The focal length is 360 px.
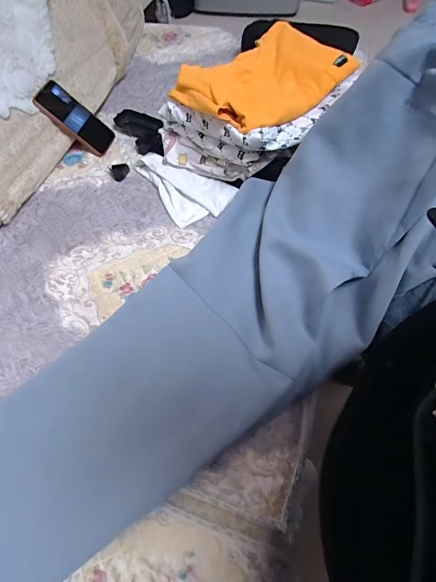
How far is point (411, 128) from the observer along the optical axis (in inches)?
17.83

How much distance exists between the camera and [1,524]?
1.359 feet

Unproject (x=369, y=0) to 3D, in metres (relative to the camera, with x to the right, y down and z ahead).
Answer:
(0.847, -1.646, 1.993)

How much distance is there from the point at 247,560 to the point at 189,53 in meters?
0.980

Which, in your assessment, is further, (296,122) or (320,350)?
(296,122)

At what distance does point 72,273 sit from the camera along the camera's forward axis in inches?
22.56

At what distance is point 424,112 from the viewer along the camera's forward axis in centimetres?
43.8

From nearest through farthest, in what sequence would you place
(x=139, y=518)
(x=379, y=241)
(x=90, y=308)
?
(x=139, y=518) → (x=379, y=241) → (x=90, y=308)

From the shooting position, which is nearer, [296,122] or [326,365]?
[326,365]

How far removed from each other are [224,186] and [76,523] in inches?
20.87

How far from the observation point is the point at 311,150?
51.7 cm

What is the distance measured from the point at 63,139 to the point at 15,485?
1.930 ft

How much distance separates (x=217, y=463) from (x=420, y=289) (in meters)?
0.342

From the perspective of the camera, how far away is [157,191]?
25.49 inches

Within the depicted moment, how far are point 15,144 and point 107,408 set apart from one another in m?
0.480

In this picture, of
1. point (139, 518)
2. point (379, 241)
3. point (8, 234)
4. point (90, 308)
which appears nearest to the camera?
point (139, 518)

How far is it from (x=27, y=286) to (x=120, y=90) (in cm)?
53.4

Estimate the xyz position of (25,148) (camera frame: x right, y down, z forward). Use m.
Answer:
(-0.348, -0.258, 0.616)

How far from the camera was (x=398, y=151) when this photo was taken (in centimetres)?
46.6

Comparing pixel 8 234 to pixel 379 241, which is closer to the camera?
pixel 379 241

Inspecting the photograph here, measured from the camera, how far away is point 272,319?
512mm

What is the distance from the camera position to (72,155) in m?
0.708

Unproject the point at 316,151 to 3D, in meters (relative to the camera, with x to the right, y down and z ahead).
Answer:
(0.138, -0.202, 0.515)
